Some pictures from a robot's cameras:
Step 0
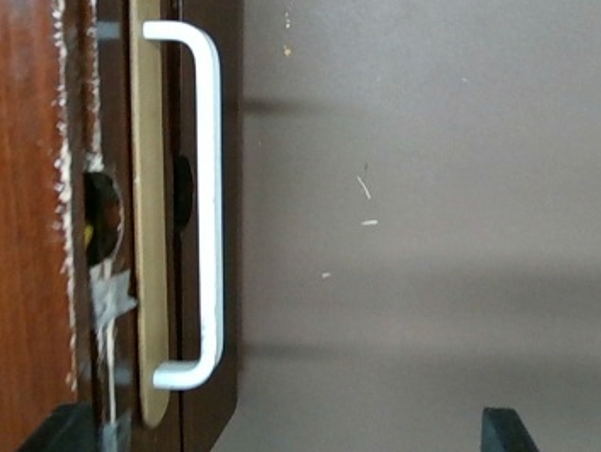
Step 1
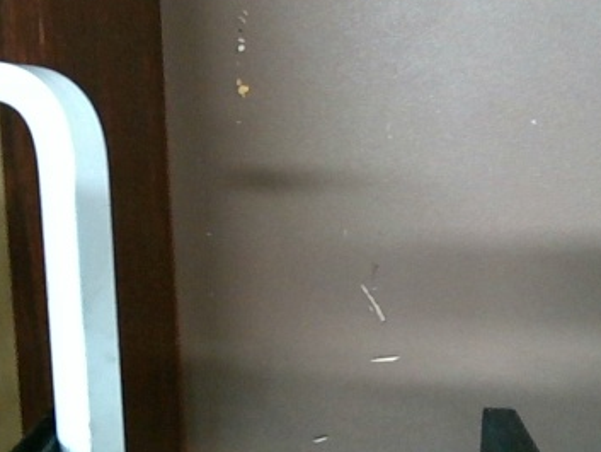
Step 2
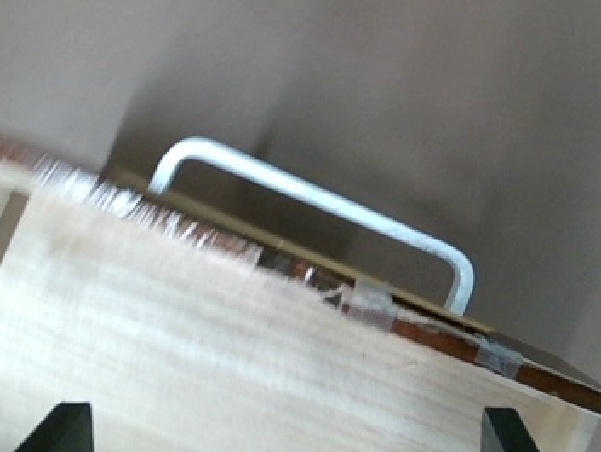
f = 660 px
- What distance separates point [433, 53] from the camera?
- 17.9 inches.
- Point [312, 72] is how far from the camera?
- 18.0 inches.
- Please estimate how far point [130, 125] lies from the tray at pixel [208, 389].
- 7.8 inches.
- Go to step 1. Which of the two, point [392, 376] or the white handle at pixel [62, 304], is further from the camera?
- Point [392, 376].
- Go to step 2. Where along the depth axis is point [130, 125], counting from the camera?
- 18.2 inches.
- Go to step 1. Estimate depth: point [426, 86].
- 9.8 inches.
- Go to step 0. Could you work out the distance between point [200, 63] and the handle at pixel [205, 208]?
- 2.5 inches.
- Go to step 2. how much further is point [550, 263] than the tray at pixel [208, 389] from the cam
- 4.6 inches.
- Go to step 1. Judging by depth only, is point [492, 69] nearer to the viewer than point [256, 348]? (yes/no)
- Yes.
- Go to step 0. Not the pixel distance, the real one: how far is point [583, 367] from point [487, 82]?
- 7.7 inches.
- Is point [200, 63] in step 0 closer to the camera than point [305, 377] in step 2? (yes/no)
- Yes.
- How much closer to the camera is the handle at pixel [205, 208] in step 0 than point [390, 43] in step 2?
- 6.4 inches.
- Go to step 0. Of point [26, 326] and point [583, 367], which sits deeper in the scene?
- Point [583, 367].
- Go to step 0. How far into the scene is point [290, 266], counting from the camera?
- 18.0 inches.
